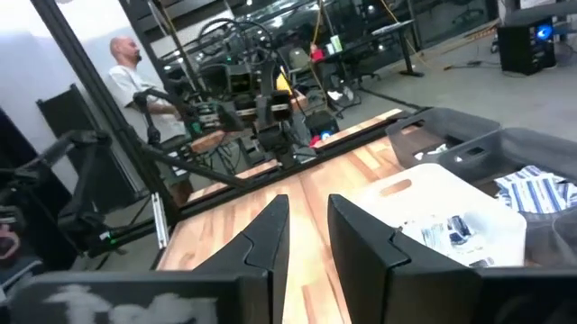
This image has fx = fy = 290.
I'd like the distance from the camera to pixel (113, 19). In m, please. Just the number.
2.426

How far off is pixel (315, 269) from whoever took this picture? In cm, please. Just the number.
46.6

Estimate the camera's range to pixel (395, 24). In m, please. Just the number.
4.194

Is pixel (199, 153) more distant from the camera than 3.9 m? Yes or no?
no

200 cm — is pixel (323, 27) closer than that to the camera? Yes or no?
no

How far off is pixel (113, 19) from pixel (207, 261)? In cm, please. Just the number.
301.3

